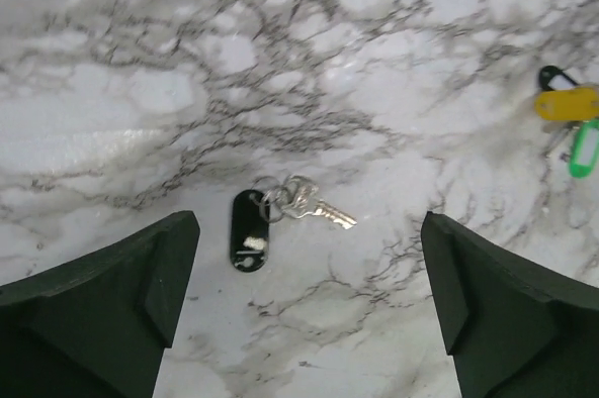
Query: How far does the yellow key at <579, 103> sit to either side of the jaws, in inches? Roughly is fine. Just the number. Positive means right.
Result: 8
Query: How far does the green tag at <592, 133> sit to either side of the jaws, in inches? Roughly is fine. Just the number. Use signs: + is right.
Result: 9
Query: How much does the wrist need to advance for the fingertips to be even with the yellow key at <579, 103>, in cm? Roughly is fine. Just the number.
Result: 14
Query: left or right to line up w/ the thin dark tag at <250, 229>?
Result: left
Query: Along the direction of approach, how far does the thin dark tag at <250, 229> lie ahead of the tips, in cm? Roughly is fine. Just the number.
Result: 4
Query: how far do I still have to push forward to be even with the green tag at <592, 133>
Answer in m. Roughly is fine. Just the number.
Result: 0.15
